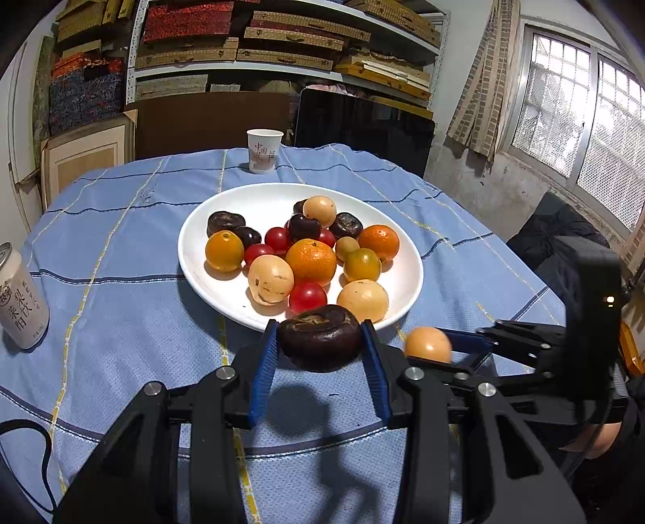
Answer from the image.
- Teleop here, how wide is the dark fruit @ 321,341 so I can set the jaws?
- 37 mm
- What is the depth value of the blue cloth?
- 225 mm
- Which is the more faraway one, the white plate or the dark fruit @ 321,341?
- the white plate
